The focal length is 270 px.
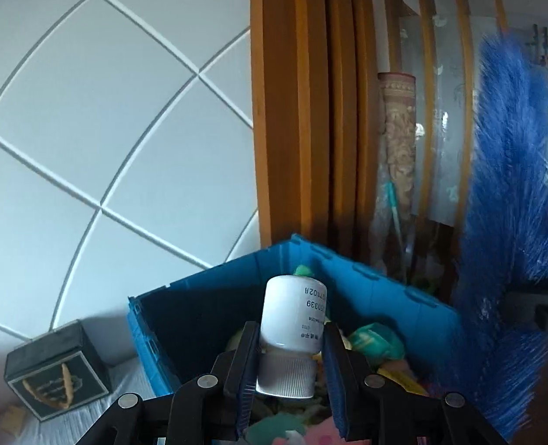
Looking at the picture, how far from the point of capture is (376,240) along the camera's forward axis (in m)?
1.09

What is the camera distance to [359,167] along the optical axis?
36.93 inches

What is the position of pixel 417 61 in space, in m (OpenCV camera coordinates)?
(0.740, -0.907, 1.111)

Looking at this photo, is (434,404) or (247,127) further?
(247,127)

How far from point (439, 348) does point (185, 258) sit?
2.207 ft

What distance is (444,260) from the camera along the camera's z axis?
1.36 metres

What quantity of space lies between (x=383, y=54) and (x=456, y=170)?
71.3 cm

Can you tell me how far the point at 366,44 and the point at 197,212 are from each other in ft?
2.71

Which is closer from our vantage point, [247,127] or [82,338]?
[82,338]

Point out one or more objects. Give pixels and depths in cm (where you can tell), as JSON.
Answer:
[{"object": "white wall", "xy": [92, 136], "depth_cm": 51.0}, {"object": "frosted glass panel", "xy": [445, 106]}]

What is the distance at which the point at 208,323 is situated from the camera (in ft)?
1.75

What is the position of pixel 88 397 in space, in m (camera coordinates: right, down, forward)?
(-0.503, 0.428, 0.464)

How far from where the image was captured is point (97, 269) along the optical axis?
58.1 cm

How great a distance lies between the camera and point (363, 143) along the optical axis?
90.5 centimetres

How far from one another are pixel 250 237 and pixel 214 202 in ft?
0.60

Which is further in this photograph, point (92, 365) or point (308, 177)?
point (308, 177)

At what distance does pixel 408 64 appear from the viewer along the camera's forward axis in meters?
1.17

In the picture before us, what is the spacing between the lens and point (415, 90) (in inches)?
38.93
